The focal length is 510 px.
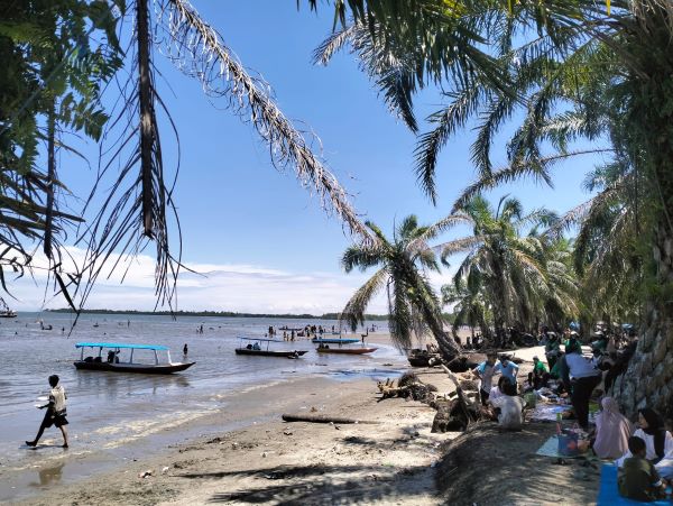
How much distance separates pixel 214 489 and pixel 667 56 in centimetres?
934

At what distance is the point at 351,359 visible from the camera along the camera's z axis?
148 ft

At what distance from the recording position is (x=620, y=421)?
665 centimetres

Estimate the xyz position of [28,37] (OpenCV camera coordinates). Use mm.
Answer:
(-818, -572, 1360)

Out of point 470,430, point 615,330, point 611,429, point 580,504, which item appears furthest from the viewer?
point 615,330

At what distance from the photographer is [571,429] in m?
7.93

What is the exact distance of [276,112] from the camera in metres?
2.25

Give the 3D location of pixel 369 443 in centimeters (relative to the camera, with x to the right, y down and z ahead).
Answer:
(68, 393, 1055)

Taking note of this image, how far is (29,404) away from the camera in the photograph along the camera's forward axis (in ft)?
64.3

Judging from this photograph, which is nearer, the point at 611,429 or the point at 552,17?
the point at 552,17

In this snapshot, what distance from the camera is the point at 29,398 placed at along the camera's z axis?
68.8 ft

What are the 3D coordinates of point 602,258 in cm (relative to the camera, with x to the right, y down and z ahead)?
(708, 15, 1360)

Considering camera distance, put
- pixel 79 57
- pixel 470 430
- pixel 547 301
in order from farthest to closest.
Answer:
pixel 547 301 → pixel 470 430 → pixel 79 57

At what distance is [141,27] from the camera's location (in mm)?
1375

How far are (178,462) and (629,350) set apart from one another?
918 cm

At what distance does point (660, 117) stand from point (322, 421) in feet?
36.1

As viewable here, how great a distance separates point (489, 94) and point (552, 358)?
30.6 ft

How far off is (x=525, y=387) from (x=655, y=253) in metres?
6.94

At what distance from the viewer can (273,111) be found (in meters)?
2.24

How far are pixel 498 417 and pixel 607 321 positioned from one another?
25.6 m

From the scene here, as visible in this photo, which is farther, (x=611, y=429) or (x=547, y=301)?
(x=547, y=301)

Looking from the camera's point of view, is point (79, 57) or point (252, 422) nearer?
point (79, 57)

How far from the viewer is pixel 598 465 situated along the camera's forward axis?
6.36 meters
